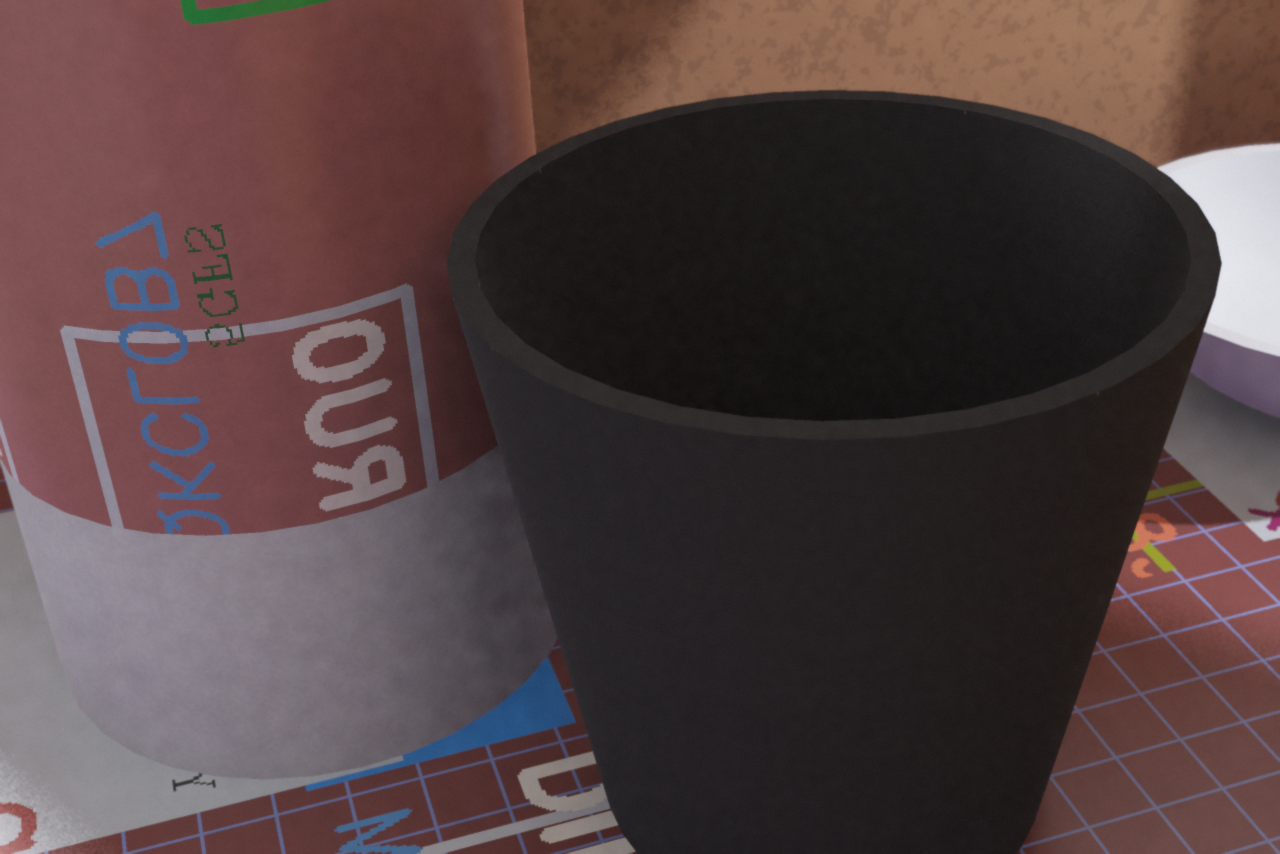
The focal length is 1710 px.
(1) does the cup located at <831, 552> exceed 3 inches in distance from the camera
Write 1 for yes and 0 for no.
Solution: 1
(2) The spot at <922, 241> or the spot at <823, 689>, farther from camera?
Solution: The spot at <922, 241>.
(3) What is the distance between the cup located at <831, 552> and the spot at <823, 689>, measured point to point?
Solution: 0.8 inches.
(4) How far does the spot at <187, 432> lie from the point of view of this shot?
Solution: 7.8 inches.
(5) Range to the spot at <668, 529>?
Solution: 6.4 inches.
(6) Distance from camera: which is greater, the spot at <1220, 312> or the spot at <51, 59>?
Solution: The spot at <1220, 312>.
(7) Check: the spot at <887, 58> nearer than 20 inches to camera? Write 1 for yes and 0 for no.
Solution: 1
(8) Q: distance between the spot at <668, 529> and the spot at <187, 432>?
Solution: 2.6 inches.
